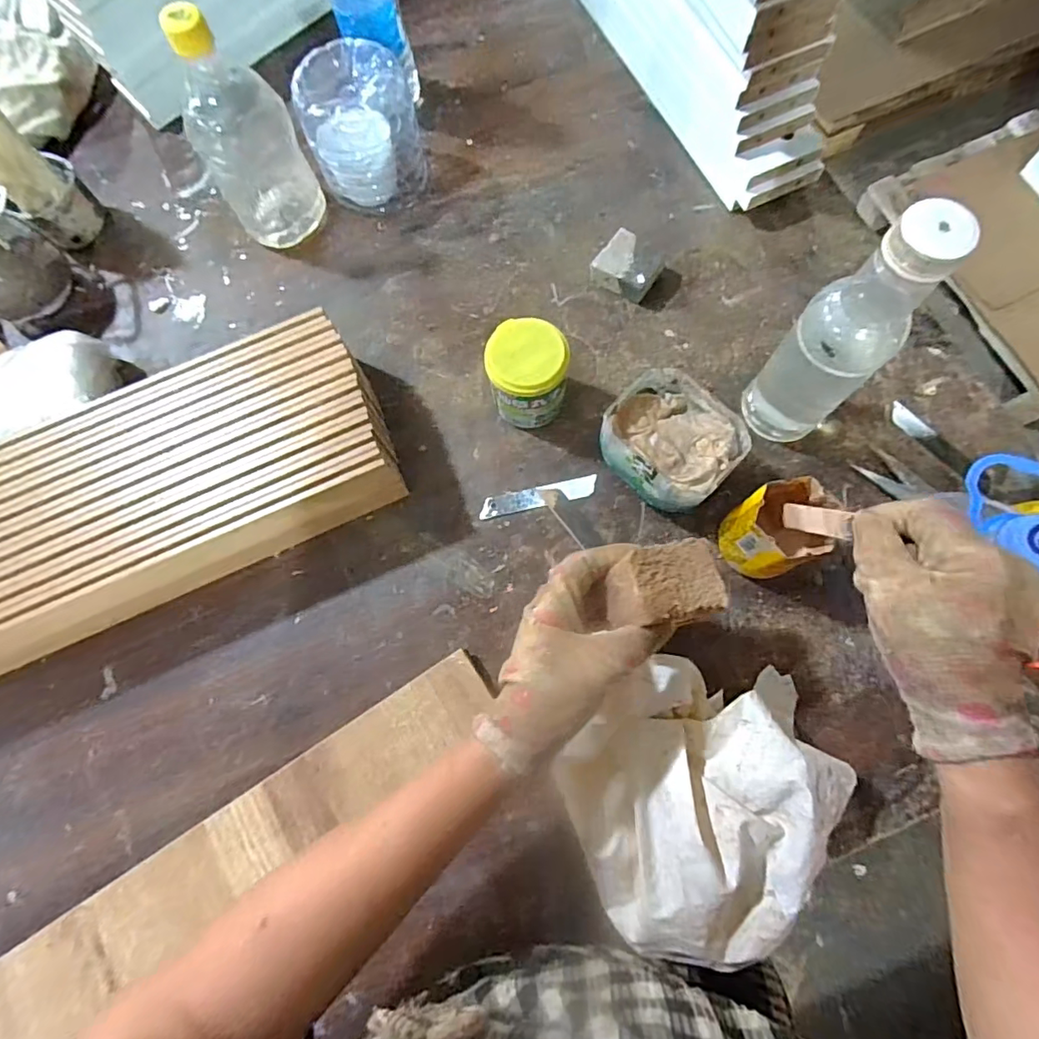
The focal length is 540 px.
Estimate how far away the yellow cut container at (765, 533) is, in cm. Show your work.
Edges: (718, 552), (828, 499)
Physical span ≈ 9.2 cm
Span in pixels = sqrt((828 - 718)^2 + (552 - 499)^2) = 122 px
Depth = focal length * physical span / span in pixels = 540 * 9.2 / 122 = 40.7 cm
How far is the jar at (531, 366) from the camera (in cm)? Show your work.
Edges: (526, 317), (526, 430)
Physical span ≈ 9.4 cm
Span in pixels = 430 - 317 = 113 px
Depth = focal length * physical span / span in pixels = 540 * 9.4 / 113 = 44.9 cm
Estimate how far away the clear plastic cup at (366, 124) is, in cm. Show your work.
Edges: (328, 42), (398, 199)
Physical span ≈ 16.6 cm
Span in pixels = sqrt((398 - 328)^2 + (199 - 42)^2) = 172 px
Depth = focal length * physical span / span in pixels = 540 * 16.6 / 172 = 52.1 cm
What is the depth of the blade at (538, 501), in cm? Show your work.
Edges: (480, 510), (595, 485)
Physical span ≈ 10.2 cm
Span in pixels = sqrt((595 - 480)^2 + (510 - 485)^2) = 118 px
Depth = focal length * physical span / span in pixels = 540 * 10.2 / 118 = 46.7 cm
